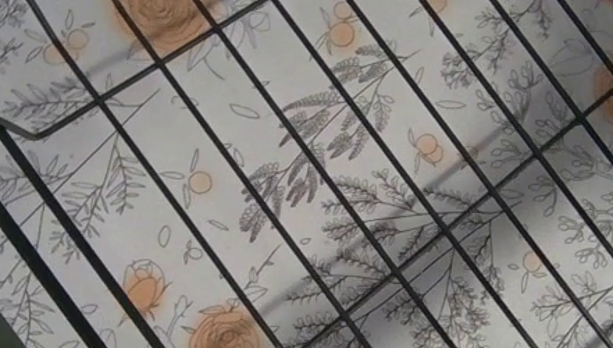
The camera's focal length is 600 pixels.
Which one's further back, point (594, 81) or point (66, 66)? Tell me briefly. My answer is point (594, 81).
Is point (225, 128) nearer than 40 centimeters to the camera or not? yes
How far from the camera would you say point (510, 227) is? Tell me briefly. Roughly 26.7 centimeters from the viewpoint.
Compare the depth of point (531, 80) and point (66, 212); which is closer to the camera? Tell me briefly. Point (66, 212) is closest.
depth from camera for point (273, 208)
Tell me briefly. I'd say 24.9 centimeters.
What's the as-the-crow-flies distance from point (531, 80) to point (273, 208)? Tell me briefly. About 13.4 centimeters apart.
